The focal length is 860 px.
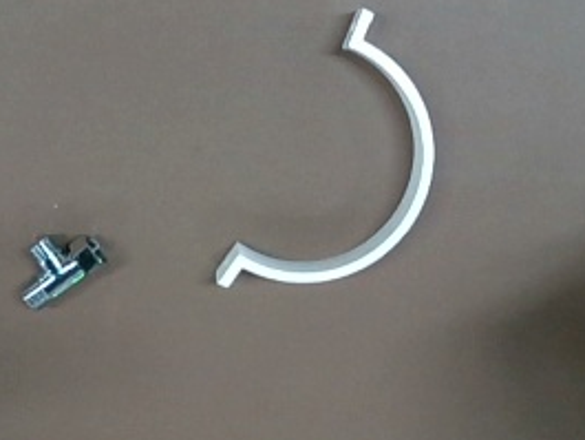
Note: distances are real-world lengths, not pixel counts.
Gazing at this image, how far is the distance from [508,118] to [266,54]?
163 millimetres

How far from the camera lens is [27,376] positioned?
0.562 metres

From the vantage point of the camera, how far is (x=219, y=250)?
1.844 feet

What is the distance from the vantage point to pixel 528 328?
59.7 centimetres

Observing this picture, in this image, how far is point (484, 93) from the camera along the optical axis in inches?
22.24

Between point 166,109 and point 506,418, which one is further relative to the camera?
point 506,418

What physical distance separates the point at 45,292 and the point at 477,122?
30.1 centimetres

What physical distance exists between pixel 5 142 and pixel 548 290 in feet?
1.219

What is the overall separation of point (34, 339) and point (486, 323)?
0.303 meters

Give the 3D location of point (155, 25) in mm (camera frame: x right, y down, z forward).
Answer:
(-87, -123, 532)

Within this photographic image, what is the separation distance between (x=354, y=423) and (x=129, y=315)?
171 millimetres

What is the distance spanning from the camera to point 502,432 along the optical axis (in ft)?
1.995

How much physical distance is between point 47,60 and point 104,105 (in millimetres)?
46

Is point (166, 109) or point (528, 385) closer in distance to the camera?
point (166, 109)

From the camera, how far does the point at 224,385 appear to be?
0.579 m

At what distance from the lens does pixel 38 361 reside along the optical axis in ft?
1.839

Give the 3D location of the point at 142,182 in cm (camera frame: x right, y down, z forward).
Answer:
(-9.8, -2.4, 54.8)

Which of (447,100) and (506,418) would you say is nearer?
(447,100)

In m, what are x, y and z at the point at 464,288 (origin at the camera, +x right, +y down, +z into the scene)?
(0.113, 0.045, 0.587)

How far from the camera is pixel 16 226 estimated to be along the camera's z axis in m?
0.543

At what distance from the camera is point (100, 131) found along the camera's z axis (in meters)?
0.539
